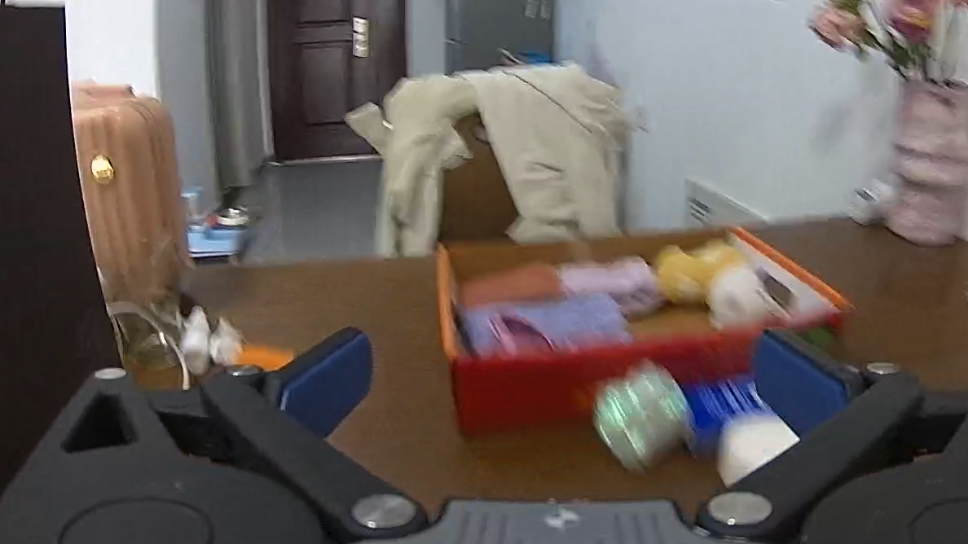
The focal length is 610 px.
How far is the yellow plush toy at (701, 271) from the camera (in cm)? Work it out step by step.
Actual size ~ 5.8 cm
Edge pixels: (698, 248), (705, 302)
Size in pixels = sqrt((705 - 698)**2 + (302 - 248)**2) = 54 px
Distance from the camera = focal length * actual size / size in pixels = 610 * 5.8 / 54 = 65.5 cm
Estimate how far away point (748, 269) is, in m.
0.604
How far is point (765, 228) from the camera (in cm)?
88.4
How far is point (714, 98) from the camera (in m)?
1.627
